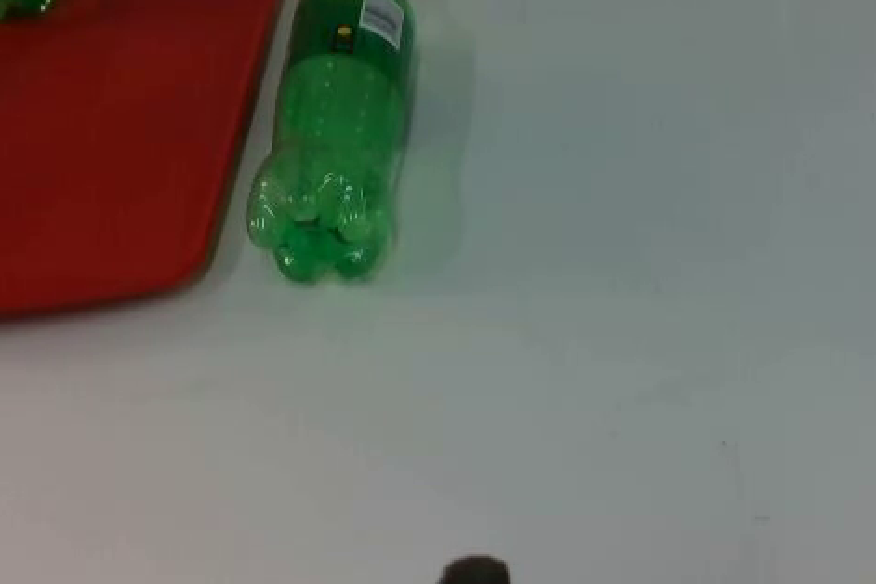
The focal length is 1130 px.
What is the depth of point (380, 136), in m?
0.523
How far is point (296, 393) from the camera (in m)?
0.474
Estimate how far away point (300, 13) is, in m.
0.560
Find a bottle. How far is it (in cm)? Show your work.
Location: (320, 207)
Endpoints: (280, 94), (405, 109)
Span in pixels = √((405 - 280)² + (109 - 94)²) = 126 px
Physical span ≈ 5.8 cm
Depth = focal length × physical span / span in pixels = 1130 × 5.8 / 126 = 52.0 cm
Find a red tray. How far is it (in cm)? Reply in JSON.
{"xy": [108, 106], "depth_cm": 59.5}
